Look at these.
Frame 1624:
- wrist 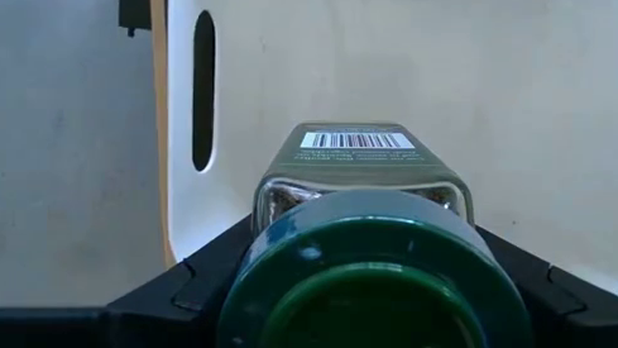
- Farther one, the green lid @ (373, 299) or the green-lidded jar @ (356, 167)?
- the green-lidded jar
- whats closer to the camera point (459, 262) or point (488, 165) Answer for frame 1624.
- point (459, 262)
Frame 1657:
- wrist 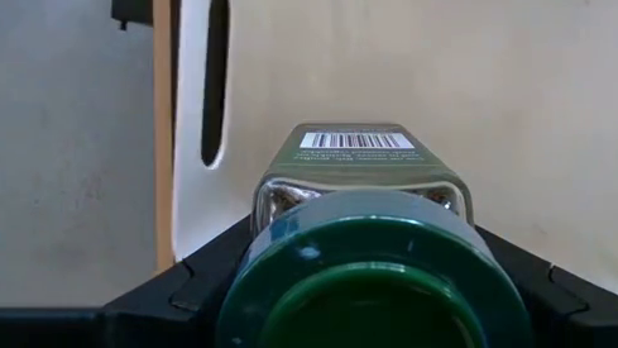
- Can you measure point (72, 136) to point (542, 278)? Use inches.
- 43.4 inches
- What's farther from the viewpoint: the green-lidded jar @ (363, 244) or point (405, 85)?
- point (405, 85)
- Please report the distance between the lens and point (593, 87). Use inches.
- 6.5 inches
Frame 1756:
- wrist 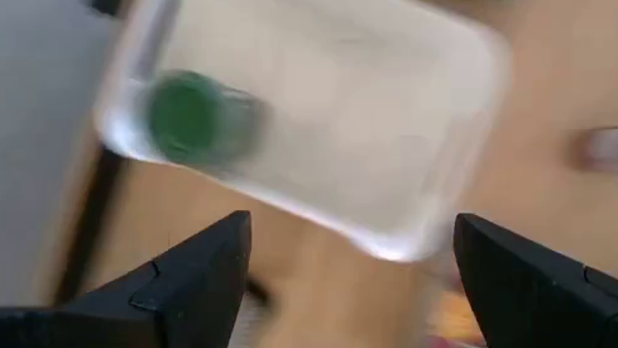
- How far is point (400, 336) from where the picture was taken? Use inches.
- 12.4 inches
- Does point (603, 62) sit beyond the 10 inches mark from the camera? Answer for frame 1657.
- no
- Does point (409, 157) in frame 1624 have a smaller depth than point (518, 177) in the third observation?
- yes
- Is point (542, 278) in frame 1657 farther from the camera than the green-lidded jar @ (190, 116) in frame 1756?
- no
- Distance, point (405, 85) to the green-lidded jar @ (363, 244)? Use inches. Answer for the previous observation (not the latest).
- 5.0 inches
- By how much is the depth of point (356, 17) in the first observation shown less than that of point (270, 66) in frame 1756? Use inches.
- 4.4 inches
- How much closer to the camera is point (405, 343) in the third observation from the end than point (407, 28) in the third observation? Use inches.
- 7.5 inches
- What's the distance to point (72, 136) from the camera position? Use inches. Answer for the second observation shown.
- 38.6 inches
